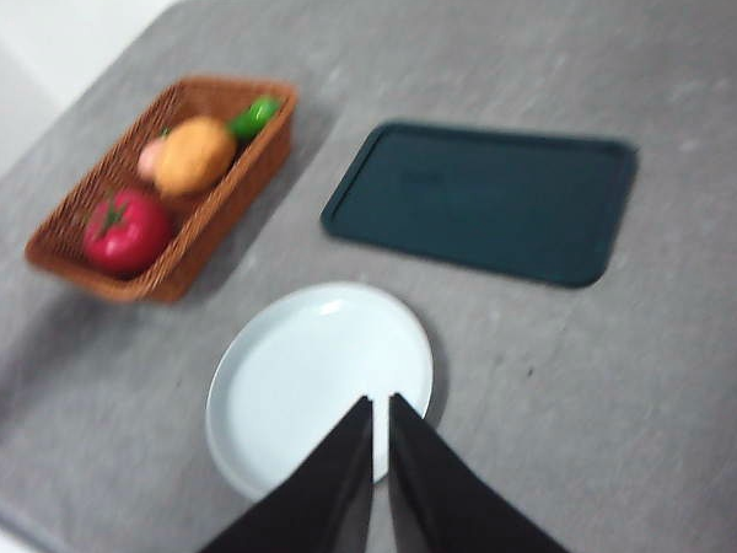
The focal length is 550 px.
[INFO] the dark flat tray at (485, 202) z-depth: 50.5 cm
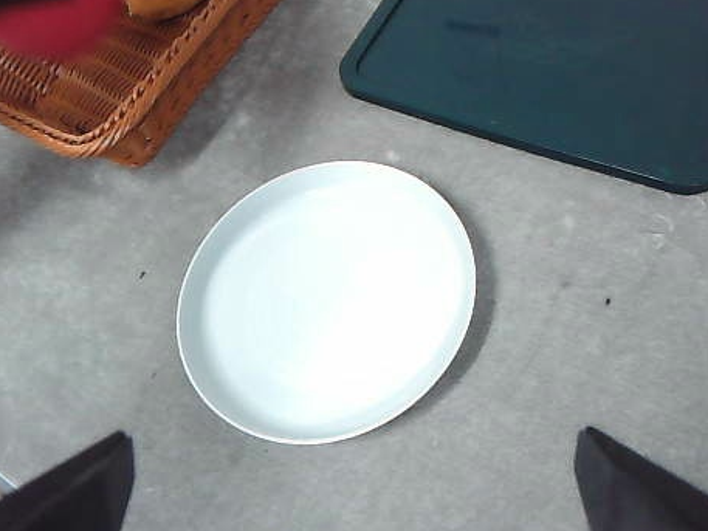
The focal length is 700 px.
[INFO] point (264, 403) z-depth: 40.4 cm
